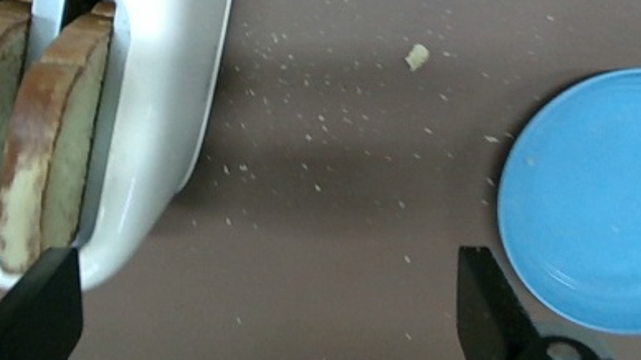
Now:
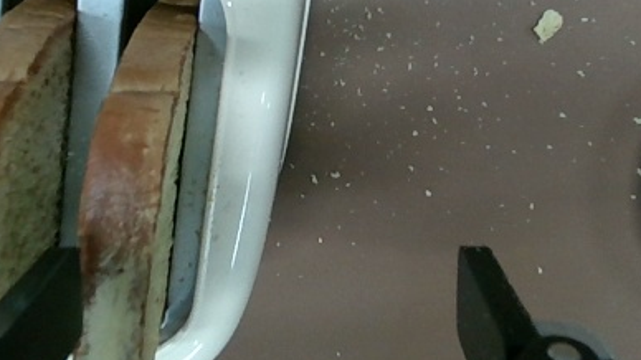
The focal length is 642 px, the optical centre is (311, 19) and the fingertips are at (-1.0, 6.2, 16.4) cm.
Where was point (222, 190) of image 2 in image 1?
[120, 145]
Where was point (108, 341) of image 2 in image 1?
[20, 214]
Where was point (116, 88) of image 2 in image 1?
[42, 59]
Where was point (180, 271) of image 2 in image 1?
[90, 205]
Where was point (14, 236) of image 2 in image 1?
out of view
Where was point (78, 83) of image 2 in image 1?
[28, 63]
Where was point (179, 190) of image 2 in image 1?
[92, 146]
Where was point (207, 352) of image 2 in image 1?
[104, 267]
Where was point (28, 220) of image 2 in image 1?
out of view
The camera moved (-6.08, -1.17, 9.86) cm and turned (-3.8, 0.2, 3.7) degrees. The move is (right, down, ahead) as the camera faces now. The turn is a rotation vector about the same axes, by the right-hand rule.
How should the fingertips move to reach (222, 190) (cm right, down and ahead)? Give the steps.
Same point in image 1: (120, 145)
Lens distortion: small
Corrected for the turn = (120, 145) rotated by (3.8, -0.2, -3.7) degrees = (127, 113)
Parallax in x = 127 - 222 = -95 px
Pixels from centre = 127 - 311 = -184 px
Depth = (focal length * move right - pixels from centre * move ahead) / parallax = (642 * (-6.08) - (-184) * 9.86) / (-95) = (-3903.36 - (-1814.24)) / (-95) = -2089.12 / (-95) = 22.0 cm
Right of the camera = (x - centre x) * depth / focal length = (222 - 311) * 22.0 / 642 = -3.0 cm
Down from the camera = (y - centre y) * depth / focal length = (190 - 19) * 22.0 / 642 = 5.9 cm
Offset = (right, down, depth) - fingertips = (-3.0, 5.9, 22.0) - (-1.0, 6.2, 16.4) = (-2.0, -0.3, 5.6) cm
Would the fingertips close on that exact spot? no
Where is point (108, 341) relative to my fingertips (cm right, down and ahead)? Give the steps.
Same point in image 1: (20, 214)
Lens distortion: small
Corrected for the turn = (20, 214) rotated by (3.8, -0.2, -3.7) degrees = (34, 187)
Parallax in y = 187 - 341 = -154 px
Pixels from centre = 187 - 19 = 168 px
Depth = (focal length * move down - pixels from centre * move ahead) / parallax = (642 * (-1.17) - 168 * 9.86) / (-154) = (-751.14 - 1656.48) / (-154) = -2407.62 / (-154) = 15.6 cm
Right of the camera = (x - centre x) * depth / focal length = (108 - 311) * 15.6 / 642 = -4.9 cm
Down from the camera = (y - centre y) * depth / focal length = (341 - 19) * 15.6 / 642 = 7.8 cm
Offset = (right, down, depth) - fingertips = (-4.9, 7.8, 15.6) - (-1.0, 6.2, 16.4) = (-3.9, 1.6, -0.8) cm
Would the fingertips close on that exact spot? maybe
